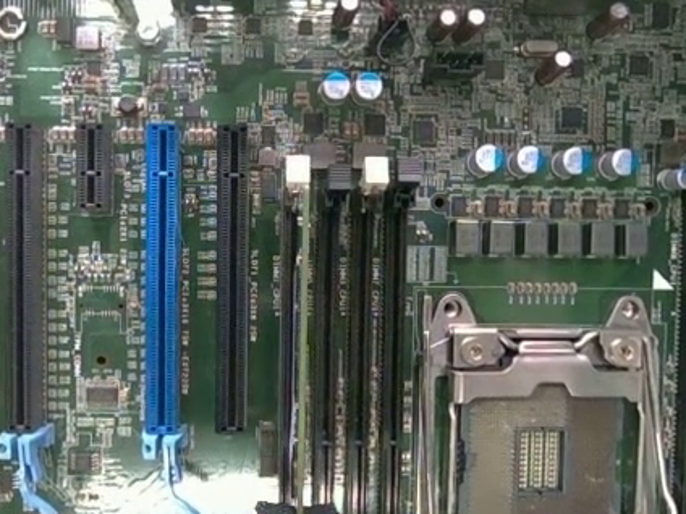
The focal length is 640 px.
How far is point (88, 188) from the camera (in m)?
0.19
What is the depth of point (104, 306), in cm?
19.4
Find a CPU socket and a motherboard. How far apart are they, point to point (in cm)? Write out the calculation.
CPU socket: pixel (539, 442), depth ≈ 19.6 cm
Motherboard: pixel (127, 283), depth ≈ 19.4 cm
Offset in the image plane ≈ 13.6 cm
Depth offset = 19.6 - 19.4 = 0.2 cm
Total distance = √(offset in the image plane² + depth offset²) = √(13.6² + 0.2²) = 13.6 cm
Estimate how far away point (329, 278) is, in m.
0.19
